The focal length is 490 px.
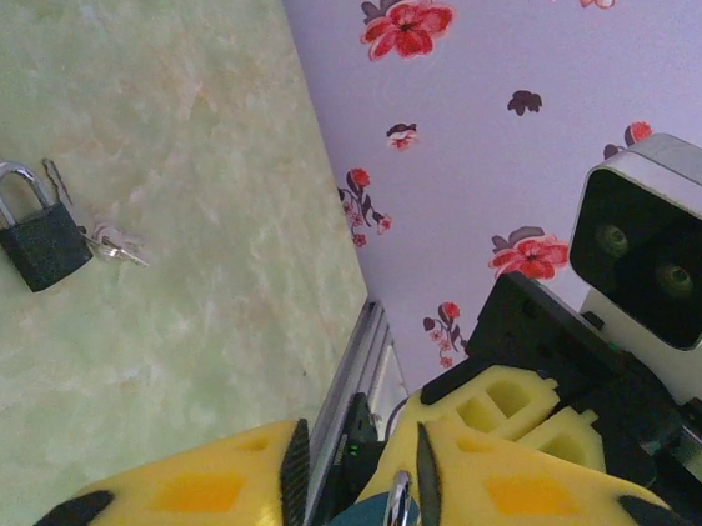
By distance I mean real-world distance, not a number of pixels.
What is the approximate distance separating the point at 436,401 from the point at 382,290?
24.74 inches

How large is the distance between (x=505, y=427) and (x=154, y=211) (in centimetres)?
23.7

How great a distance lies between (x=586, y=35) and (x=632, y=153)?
580 millimetres

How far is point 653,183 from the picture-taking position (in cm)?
11.2

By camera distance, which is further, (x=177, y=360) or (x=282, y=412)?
(x=282, y=412)

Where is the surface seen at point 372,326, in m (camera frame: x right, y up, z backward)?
(0.031, -0.090, -0.693)

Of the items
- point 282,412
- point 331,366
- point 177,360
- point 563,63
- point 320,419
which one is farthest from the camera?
point 563,63

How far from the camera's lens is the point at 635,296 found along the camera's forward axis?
13.0 cm

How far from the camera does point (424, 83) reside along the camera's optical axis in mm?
646

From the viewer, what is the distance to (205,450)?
0.07 meters

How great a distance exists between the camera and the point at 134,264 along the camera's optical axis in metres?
0.27

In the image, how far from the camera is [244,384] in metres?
0.35

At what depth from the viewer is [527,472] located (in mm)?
70

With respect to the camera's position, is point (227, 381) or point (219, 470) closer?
point (219, 470)

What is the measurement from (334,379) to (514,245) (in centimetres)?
34.6

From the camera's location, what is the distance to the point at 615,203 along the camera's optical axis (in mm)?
121

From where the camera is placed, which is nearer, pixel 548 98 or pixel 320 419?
pixel 320 419

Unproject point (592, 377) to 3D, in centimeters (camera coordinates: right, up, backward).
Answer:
(7.3, -3.5, -14.7)

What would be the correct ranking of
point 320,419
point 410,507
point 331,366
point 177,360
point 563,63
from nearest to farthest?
point 410,507 < point 177,360 < point 320,419 < point 331,366 < point 563,63

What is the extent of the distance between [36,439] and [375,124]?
570 millimetres

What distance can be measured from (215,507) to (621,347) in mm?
142

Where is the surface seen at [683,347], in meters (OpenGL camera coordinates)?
(0.086, -0.022, -0.124)

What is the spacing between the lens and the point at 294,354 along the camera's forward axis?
1.435ft
